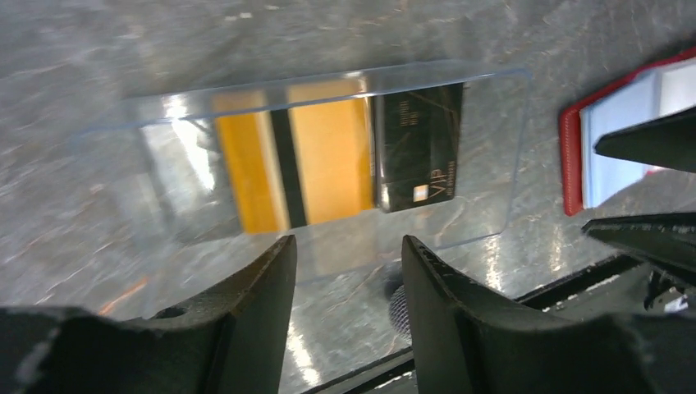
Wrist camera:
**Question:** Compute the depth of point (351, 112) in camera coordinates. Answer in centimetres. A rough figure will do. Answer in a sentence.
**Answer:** The estimated depth of point (351, 112) from the camera is 20cm.

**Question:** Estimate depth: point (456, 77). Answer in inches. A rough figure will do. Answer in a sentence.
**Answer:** Relative to the camera, point (456, 77) sits at a depth of 9in.

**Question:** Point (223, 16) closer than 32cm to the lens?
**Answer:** Yes.

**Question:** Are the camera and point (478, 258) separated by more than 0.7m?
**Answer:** No.

